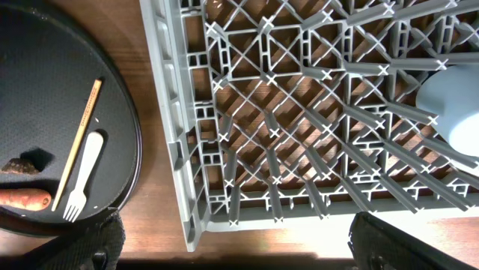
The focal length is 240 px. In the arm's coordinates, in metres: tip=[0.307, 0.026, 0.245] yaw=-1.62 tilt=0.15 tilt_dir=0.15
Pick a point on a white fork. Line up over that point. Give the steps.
White fork: at (77, 199)
Where the gripper would land: (243, 109)
Gap right in the image ≈ -0.269 m
Gap up in the image ≈ -0.151 m
Image right, in the arm's axes = (cos(yaw), sin(yaw)) = (cos(-1.62), sin(-1.62)) = (-0.049, -0.999)
Image up, in the arm's axes = (-sin(yaw), cos(yaw)) = (0.999, -0.049)
Move = gap right * image right + gap up * image up = -0.269 * (-0.049, -0.999) + (-0.151) * (0.999, -0.049) = (-0.138, 0.276) m
Target = tip + move = (0.307, 0.026) + (-0.138, 0.276) = (0.169, 0.302) m
Length of the move = sqrt((-0.138)^2 + 0.276^2) = 0.309 m
Lined up before the move (within 0.02 m)? 0.309 >= 0.02, so no
